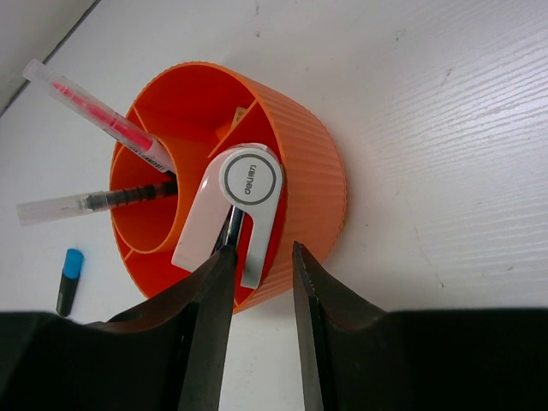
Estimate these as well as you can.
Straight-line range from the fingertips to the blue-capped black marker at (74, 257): forty centimetres.
